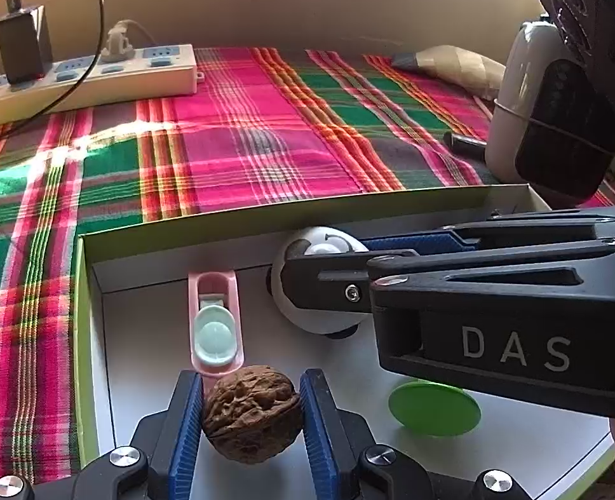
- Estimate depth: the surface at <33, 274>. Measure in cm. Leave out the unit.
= 15.0
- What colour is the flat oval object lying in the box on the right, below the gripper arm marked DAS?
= It is bright green.
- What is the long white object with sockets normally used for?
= Powering several electrical devices
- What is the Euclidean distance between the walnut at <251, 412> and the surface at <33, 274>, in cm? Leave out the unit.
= 12.8
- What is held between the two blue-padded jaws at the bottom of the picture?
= It is a brown, wrinkled walnut.
